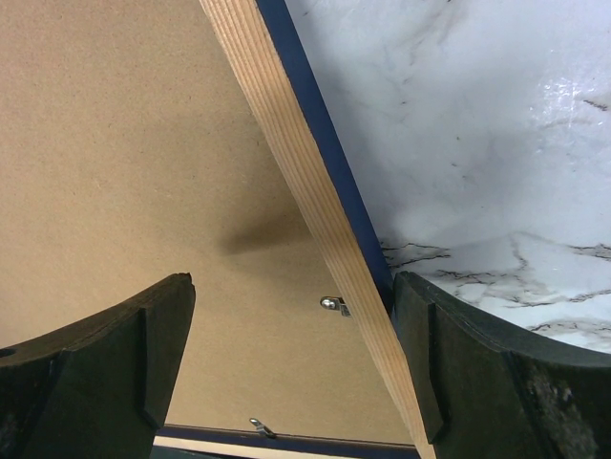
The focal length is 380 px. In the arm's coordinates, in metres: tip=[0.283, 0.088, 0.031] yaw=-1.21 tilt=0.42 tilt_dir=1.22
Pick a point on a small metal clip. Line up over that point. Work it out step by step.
Small metal clip: pixel (331, 303)
Where the gripper would land: (303, 261)
Error right in the picture ≈ 0.014 m
Error up in the picture ≈ -0.020 m
Picture right, in the arm's axes = (cos(yaw), sin(yaw)) = (cos(-1.21), sin(-1.21)) = (0.353, -0.936)
Picture up, in the arm's axes = (-sin(yaw), cos(yaw)) = (0.936, 0.353)
Move = error right × picture right + error up × picture up = 0.014 × (0.353, -0.936) + (-0.020) × (0.936, 0.353) = (-0.014, -0.020) m
Target = tip + move = (0.283, 0.088) + (-0.014, -0.020) = (0.269, 0.068) m
Distance to move = √((-0.014)² + (-0.020)²) = 0.024 m
Lined up already (within 0.02 m)? 0.024 ≥ 0.02, so no
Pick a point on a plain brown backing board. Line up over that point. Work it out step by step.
Plain brown backing board: pixel (140, 176)
Where the gripper would land: (303, 261)
Error right in the picture ≈ -0.073 m
Error up in the picture ≈ 0.030 m
Picture right, in the arm's axes = (cos(yaw), sin(yaw)) = (cos(-1.21), sin(-1.21)) = (0.353, -0.936)
Picture up, in the arm's axes = (-sin(yaw), cos(yaw)) = (0.936, 0.353)
Move = error right × picture right + error up × picture up = -0.073 × (0.353, -0.936) + 0.030 × (0.936, 0.353) = (0.002, 0.079) m
Target = tip + move = (0.283, 0.088) + (0.002, 0.079) = (0.285, 0.167) m
Distance to move = √(0.002² + 0.079²) = 0.079 m
Lined up already (within 0.02 m)? 0.079 ≥ 0.02, so no
